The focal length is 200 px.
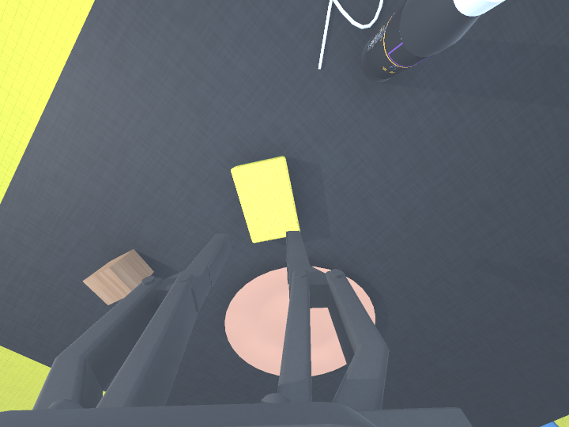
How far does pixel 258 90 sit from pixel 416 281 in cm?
35.9

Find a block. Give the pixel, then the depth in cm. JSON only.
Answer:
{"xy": [118, 277], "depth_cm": 26.2}

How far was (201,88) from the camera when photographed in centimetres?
22.7

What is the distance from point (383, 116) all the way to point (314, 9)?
0.427ft

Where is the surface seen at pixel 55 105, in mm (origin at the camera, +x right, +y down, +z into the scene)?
(-261, -123, 232)

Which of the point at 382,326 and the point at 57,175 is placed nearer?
the point at 57,175

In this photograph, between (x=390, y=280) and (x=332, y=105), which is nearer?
(x=332, y=105)

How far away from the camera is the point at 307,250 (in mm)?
302

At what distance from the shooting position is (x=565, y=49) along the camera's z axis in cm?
21.6

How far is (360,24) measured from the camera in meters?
0.205

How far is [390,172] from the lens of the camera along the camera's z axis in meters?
0.262

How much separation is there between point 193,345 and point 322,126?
42.5cm

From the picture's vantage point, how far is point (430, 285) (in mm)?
327

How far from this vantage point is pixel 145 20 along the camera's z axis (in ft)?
0.673

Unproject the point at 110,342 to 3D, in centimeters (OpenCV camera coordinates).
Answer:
(-5.5, 4.1, 6.4)

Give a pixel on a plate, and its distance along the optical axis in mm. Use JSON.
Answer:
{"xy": [268, 320], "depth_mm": 346}

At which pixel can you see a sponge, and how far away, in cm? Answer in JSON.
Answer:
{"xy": [266, 198], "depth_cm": 24.5}

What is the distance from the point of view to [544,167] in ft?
0.856

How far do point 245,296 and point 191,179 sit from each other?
19.1 centimetres

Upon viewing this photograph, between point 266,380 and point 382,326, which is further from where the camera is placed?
point 266,380

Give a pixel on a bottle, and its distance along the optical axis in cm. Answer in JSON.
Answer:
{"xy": [419, 34], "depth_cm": 13.5}
